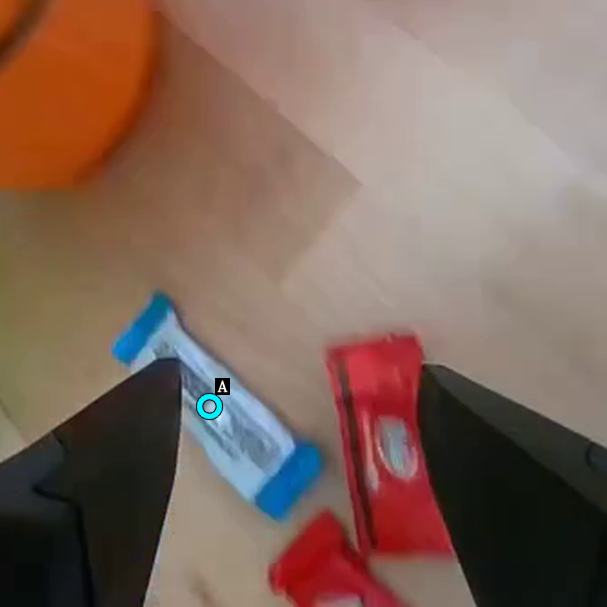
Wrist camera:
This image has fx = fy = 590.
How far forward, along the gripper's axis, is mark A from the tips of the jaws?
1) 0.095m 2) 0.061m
1
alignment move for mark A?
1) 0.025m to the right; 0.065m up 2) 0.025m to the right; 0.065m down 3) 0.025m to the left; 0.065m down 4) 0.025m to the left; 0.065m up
3
